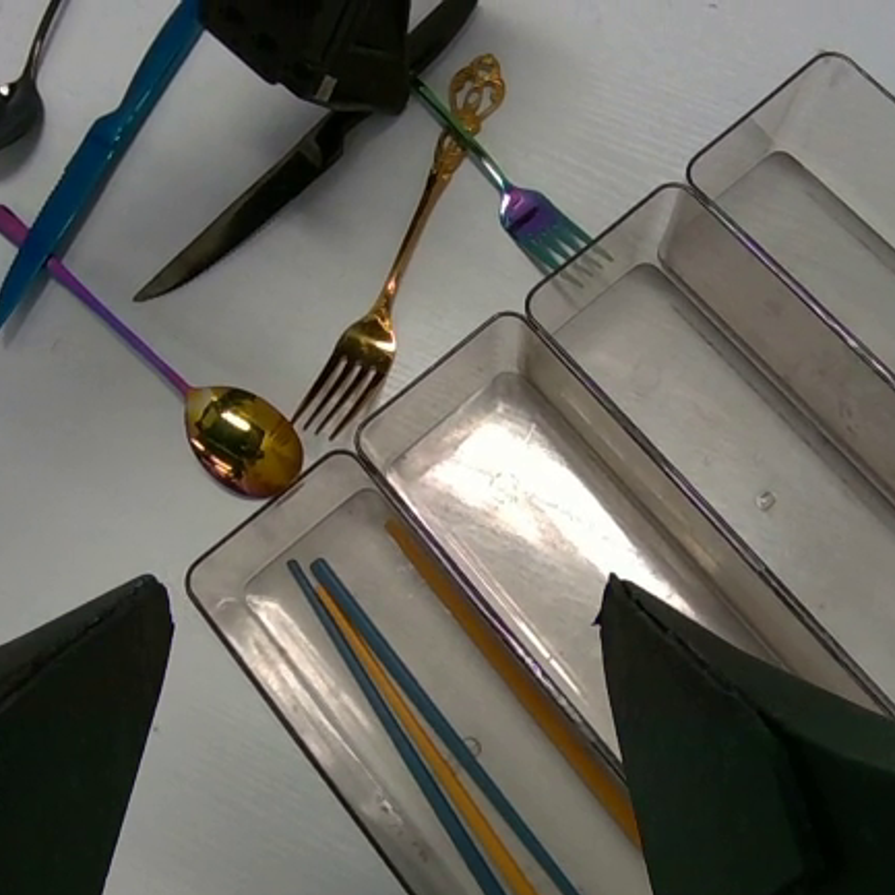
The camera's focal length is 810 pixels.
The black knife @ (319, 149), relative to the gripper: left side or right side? Left.
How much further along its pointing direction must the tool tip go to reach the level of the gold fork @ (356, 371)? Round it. 19 cm.
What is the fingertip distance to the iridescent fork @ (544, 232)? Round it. 26 cm.
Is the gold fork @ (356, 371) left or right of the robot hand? Left.
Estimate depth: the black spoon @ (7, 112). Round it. 39 cm.
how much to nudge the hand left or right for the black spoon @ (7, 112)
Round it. Left: 19 cm.
